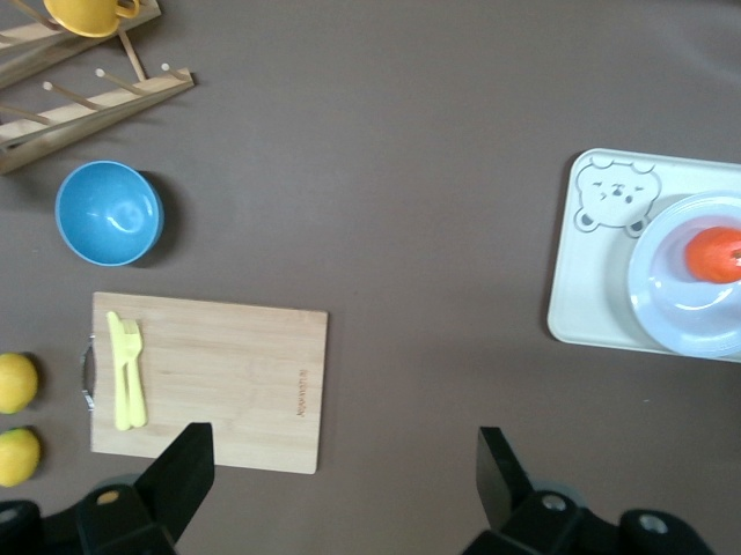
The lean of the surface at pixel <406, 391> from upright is 90°.
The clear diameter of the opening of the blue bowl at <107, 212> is 4.8 inches.
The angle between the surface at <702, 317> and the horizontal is 1°.
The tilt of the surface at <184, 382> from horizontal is 1°.
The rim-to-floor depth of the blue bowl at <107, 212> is 1.5 inches.
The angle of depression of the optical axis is 85°.
